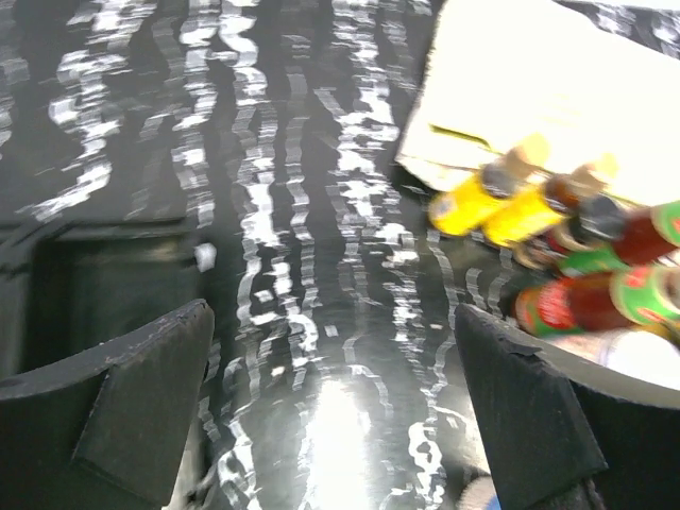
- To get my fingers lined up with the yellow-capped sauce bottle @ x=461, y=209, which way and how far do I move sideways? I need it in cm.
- Something like 10.7 centimeters right.
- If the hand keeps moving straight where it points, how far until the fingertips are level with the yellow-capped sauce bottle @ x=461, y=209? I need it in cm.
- About 18.8 centimeters along the axis.
